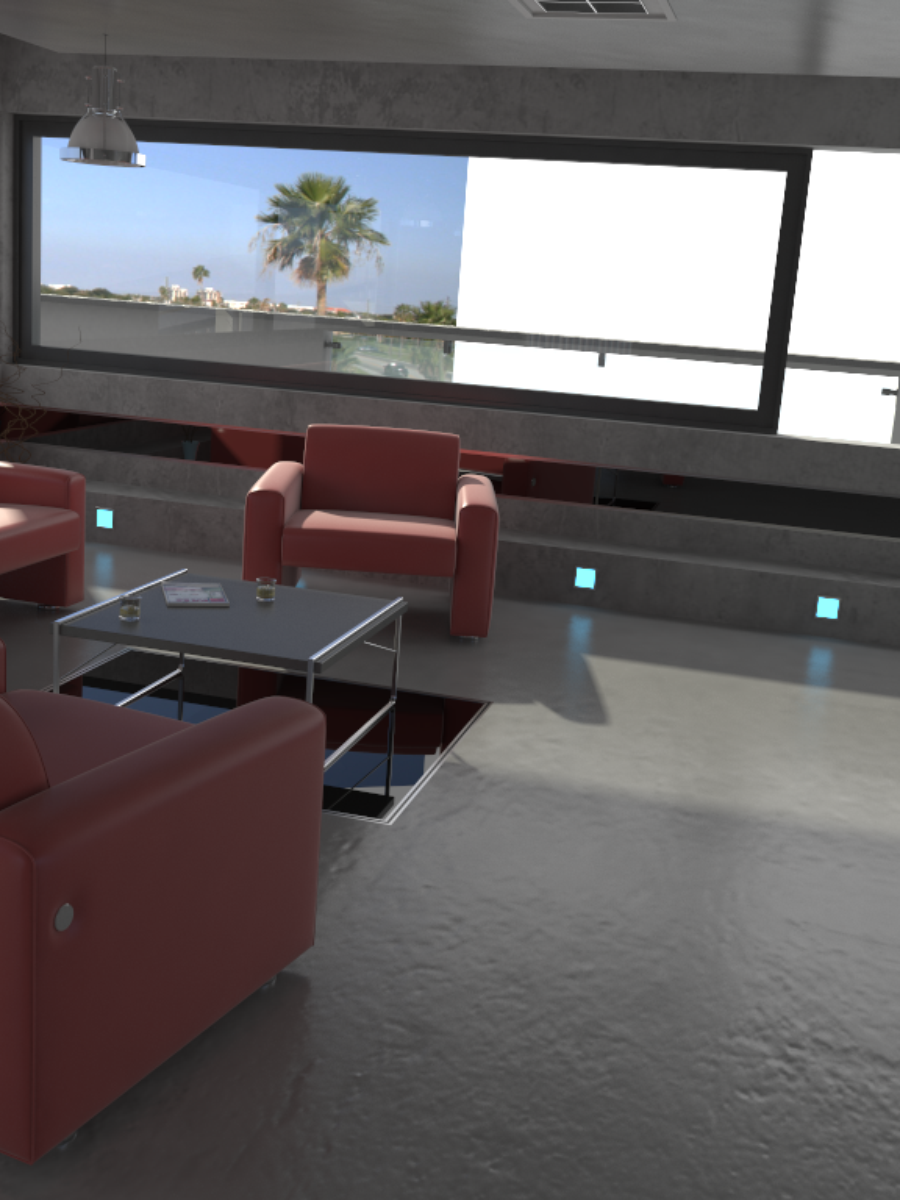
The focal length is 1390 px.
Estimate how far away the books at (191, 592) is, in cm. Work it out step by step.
Opposite edges: (162, 594), (226, 595)
True size ≈ 24.2 cm
Size in pixels = √((226 - 162)² + (595 - 594)²) = 64 px
Distance from the camera = focal length × true size / size in pixels = 1390 × 24.2 / 64 = 525.6 cm
